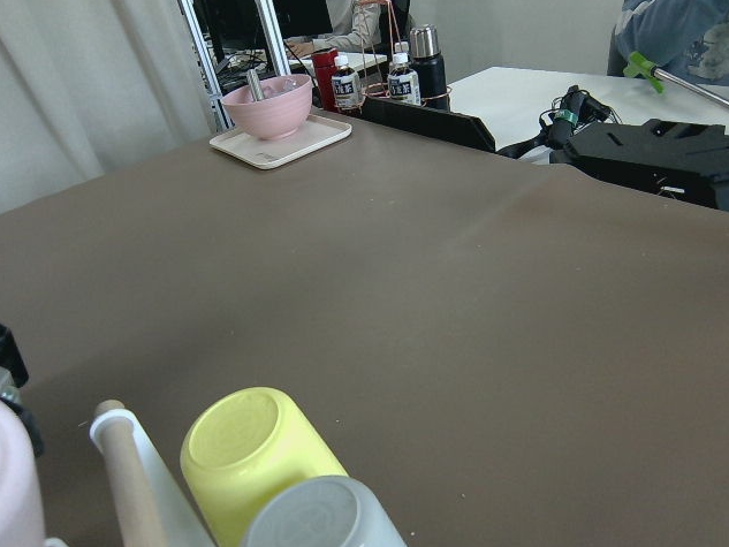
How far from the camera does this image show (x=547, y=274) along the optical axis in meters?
0.56

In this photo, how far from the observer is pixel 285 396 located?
0.840ft

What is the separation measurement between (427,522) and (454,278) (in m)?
0.29

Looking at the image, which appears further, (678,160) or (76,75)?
(76,75)

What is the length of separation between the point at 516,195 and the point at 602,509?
461mm

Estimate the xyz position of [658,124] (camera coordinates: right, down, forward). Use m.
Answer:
(0.424, -0.215, 0.766)

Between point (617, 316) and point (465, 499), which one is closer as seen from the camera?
point (465, 499)

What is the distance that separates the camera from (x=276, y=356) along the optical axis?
0.54 meters

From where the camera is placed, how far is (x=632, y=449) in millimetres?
372

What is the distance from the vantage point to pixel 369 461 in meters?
0.41

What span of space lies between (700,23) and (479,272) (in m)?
0.94

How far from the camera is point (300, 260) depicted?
690 millimetres

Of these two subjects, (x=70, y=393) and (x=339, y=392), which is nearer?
(x=339, y=392)

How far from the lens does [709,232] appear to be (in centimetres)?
56.3

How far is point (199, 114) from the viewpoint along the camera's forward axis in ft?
5.91

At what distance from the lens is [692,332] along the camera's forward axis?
1.480ft

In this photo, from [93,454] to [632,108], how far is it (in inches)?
45.68

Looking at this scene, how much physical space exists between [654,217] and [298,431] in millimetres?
531

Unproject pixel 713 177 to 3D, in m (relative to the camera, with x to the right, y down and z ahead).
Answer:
(0.409, -0.112, 0.622)

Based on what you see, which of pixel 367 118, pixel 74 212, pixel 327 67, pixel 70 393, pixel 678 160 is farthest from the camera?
pixel 327 67

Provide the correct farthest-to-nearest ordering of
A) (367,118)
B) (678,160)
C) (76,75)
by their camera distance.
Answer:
(76,75), (367,118), (678,160)

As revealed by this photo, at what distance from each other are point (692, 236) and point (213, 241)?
24.26 inches

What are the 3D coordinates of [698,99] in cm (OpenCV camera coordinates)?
(69.0, -36.0, 109.4)
